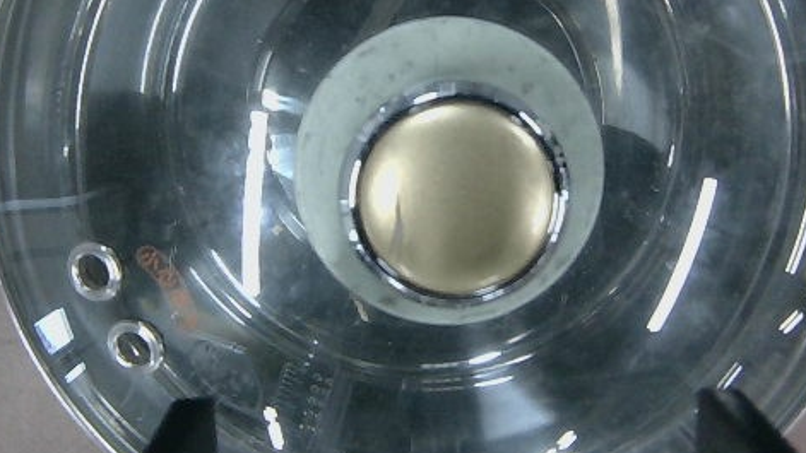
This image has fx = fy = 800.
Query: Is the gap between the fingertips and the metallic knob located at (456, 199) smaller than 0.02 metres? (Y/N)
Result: N.
